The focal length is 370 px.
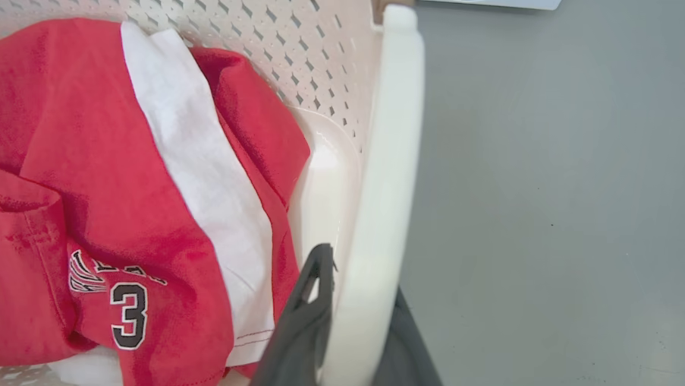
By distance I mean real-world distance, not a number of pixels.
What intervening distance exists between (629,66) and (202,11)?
0.472m

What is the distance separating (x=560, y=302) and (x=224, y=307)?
36.3 cm

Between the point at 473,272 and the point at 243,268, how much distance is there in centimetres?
30.9

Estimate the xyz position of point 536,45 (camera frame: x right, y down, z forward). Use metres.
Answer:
(0.233, -0.176, 0.440)

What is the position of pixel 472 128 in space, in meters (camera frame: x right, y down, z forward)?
(0.153, -0.075, 0.434)

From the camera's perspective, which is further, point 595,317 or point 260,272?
point 595,317

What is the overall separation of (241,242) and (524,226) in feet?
1.119

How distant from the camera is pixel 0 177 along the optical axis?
0.511ft

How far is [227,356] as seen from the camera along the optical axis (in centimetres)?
16.6

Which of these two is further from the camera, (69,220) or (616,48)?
(616,48)

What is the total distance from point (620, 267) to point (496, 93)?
22.9 centimetres

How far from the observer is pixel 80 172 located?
15.9 cm

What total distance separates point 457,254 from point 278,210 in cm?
28.7

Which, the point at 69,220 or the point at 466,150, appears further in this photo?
the point at 466,150

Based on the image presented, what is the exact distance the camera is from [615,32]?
42.7 centimetres

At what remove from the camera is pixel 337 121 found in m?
0.189

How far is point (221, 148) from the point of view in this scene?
16.8 cm

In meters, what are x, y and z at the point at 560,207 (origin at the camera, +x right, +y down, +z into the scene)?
(0.237, 0.016, 0.401)

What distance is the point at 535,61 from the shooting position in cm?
43.6

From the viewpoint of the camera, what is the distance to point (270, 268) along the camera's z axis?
0.175m

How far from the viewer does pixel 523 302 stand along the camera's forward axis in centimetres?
39.2
